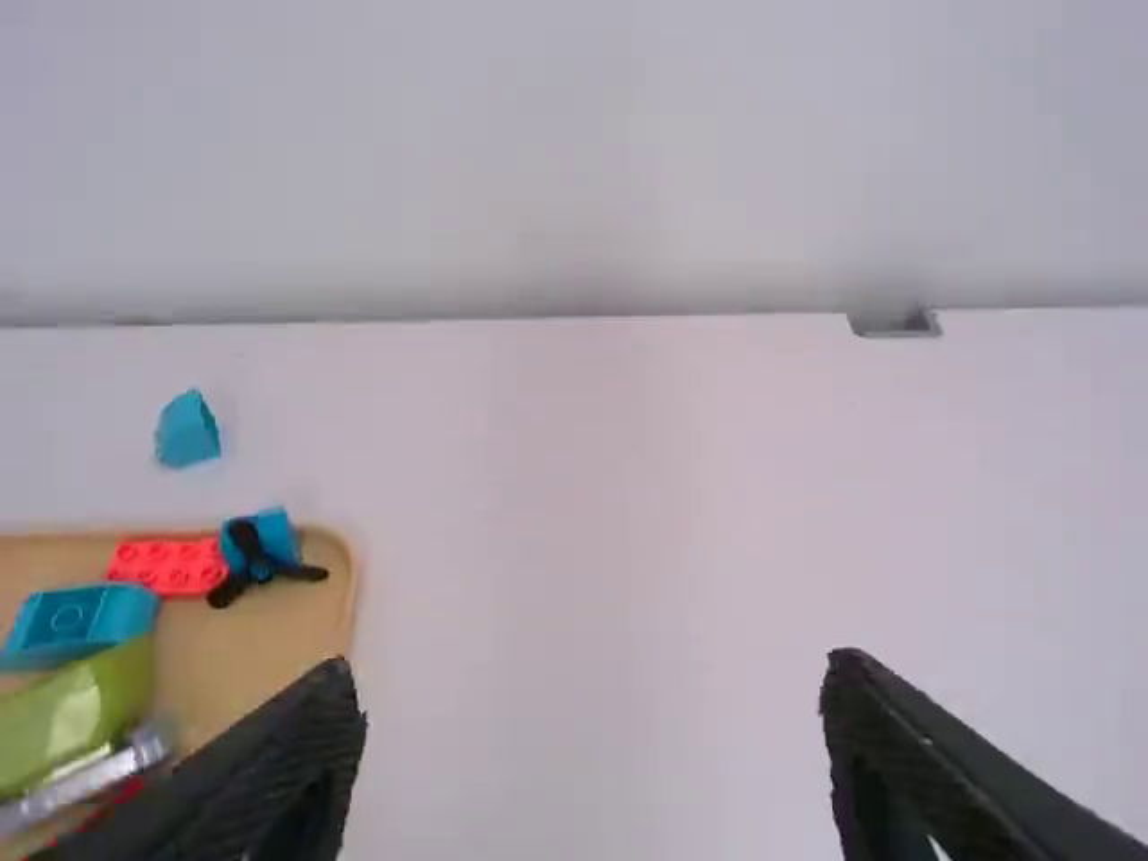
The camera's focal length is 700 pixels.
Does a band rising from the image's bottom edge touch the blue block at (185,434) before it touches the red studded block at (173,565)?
no
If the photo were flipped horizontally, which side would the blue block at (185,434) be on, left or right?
right
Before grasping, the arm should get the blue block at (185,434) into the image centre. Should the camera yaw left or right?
left
